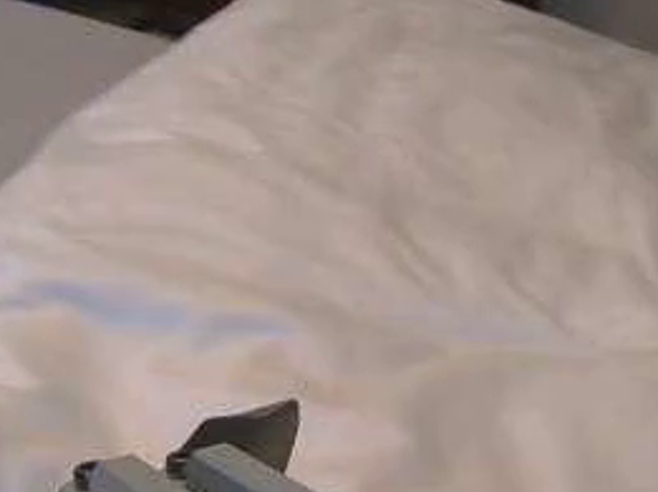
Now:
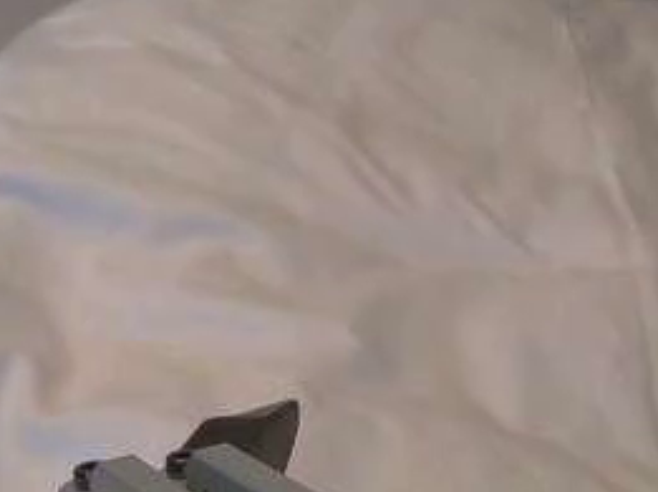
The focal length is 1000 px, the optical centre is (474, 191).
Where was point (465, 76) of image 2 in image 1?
[494, 153]
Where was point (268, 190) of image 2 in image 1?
[310, 282]
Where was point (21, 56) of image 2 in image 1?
[61, 154]
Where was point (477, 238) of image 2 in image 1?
[518, 322]
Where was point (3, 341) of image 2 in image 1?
[62, 453]
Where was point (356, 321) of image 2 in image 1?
[406, 416]
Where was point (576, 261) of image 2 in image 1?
[617, 341]
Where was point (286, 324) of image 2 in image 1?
[337, 422]
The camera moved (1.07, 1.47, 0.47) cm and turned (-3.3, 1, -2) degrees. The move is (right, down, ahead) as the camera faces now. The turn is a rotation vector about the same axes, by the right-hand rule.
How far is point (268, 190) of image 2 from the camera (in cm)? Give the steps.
Same point in image 1: (310, 282)
Lens distortion: small
With the camera's turn undone = (310, 282) rotated by (3.3, -1, 2) degrees = (291, 218)
Disparity in y = 218 - 190 = 28 px
Pixels from centre = 218 - 191 = 27 px
Depth = (focal length * move down - pixels from centre * move ahead) / disparity = (1000 * 1.47 - 27 * 0.47) / 28 = (1470 - 12.69) / 28 = 1457.31 / 28 = 52.0 cm
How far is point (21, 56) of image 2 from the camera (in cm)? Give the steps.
Same point in image 1: (61, 154)
Lens distortion: small
With the camera's turn undone = (61, 154) rotated by (3.3, -1, 2) degrees = (41, 81)
Disparity in y = 81 - 56 = 25 px
Pixels from centre = 81 - 191 = -110 px
Depth = (focal length * move down - pixels from centre * move ahead) / disparity = (1000 * 1.47 - (-110) * 0.47) / 25 = (1470 - (-51.7)) / 25 = 1521.7 / 25 = 60.9 cm
